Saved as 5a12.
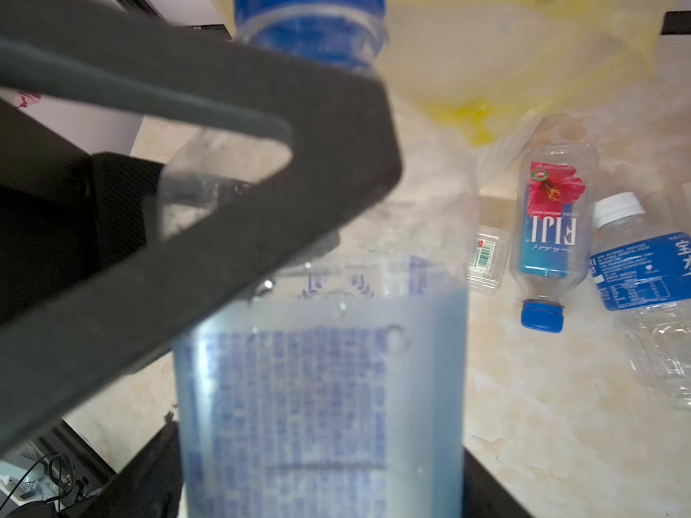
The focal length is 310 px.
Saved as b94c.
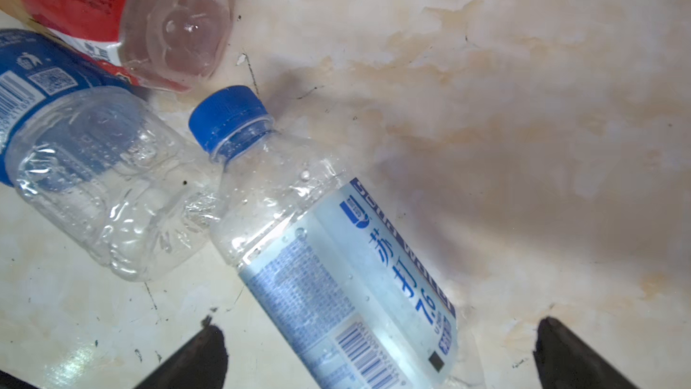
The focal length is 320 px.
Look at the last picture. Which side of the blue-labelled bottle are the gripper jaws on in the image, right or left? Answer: Right
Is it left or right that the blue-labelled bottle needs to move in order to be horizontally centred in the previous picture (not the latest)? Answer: Left
